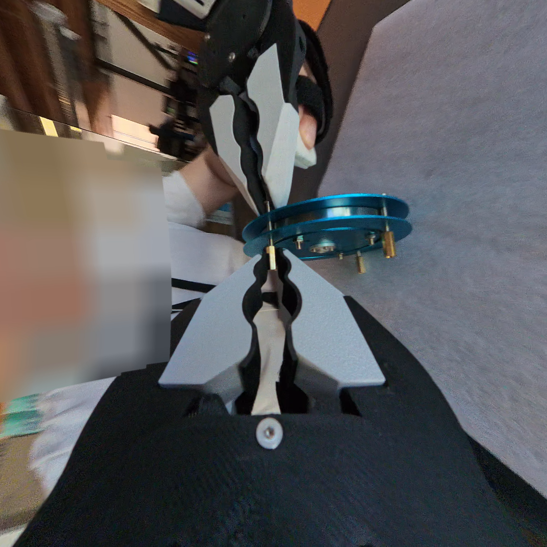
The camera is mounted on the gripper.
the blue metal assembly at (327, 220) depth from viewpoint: 12 centimeters.
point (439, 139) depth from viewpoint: 17 centimeters.
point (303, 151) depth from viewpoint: 16 centimeters.
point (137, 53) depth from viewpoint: 475 centimeters.
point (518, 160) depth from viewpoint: 13 centimeters.
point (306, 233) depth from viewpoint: 14 centimeters.
